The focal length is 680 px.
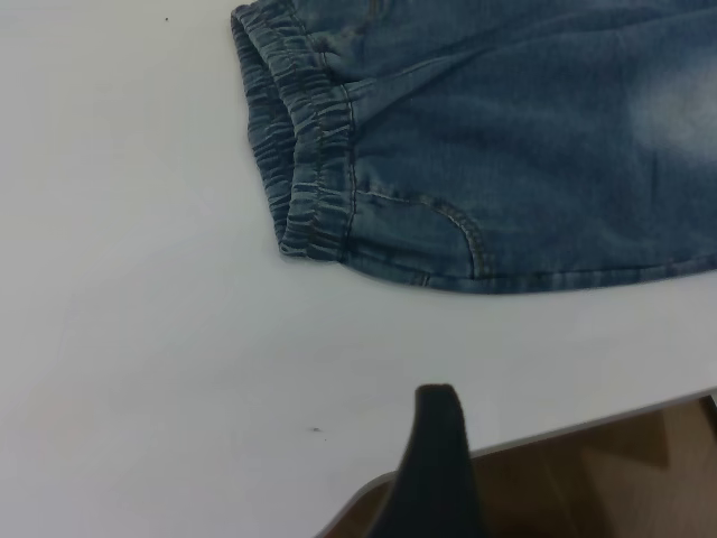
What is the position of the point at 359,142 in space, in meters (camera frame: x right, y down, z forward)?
(-0.005, -0.096, 0.491)

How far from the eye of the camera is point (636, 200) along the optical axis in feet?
1.527

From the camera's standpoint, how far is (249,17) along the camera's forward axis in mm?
564

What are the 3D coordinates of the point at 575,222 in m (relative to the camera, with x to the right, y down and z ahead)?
(0.140, -0.037, 0.461)

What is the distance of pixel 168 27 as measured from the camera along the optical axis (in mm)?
607

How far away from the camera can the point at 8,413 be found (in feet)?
1.364

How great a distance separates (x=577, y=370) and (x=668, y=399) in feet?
0.172

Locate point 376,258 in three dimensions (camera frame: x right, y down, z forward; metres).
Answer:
(0.007, -0.013, 0.460)

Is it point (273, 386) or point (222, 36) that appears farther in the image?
point (222, 36)

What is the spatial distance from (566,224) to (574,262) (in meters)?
0.028

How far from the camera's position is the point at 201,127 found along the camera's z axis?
54.5 centimetres

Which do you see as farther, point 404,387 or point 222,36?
point 222,36

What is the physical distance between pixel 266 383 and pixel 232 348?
0.113 ft

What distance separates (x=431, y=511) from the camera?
86 mm

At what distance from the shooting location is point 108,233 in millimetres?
490

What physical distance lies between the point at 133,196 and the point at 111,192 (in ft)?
0.060

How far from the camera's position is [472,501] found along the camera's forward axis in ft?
0.292

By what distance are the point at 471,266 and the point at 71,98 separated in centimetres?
35.6

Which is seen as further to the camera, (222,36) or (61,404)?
(222,36)

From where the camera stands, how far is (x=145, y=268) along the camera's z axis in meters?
0.472

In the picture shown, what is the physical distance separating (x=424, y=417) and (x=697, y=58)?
487 millimetres
